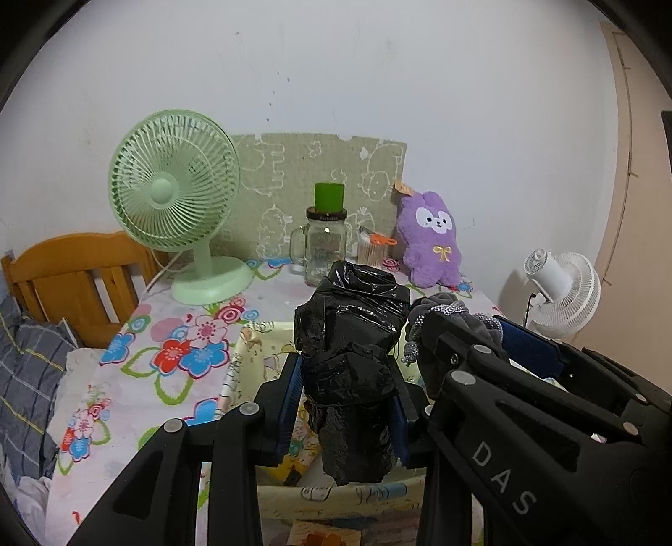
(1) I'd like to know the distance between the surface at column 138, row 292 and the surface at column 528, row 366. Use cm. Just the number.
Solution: 78.9
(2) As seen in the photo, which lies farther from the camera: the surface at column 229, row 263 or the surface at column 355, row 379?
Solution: surface at column 229, row 263
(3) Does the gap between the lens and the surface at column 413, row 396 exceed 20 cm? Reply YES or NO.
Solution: NO
